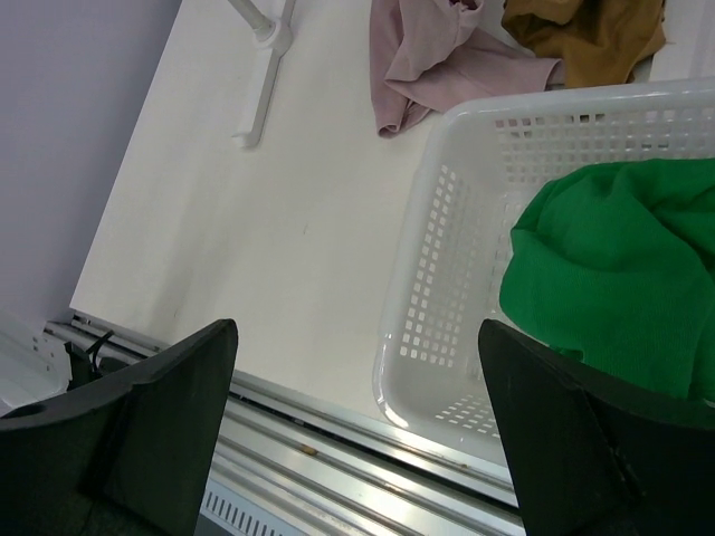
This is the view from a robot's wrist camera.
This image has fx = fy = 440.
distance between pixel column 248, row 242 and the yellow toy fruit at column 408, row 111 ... yellow toy fruit not found
estimated depth of pixel column 279, row 122 ... 617 millimeters
green garment pixel ... column 615, row 257
depth at pixel column 349, row 44 ... 591 millimeters
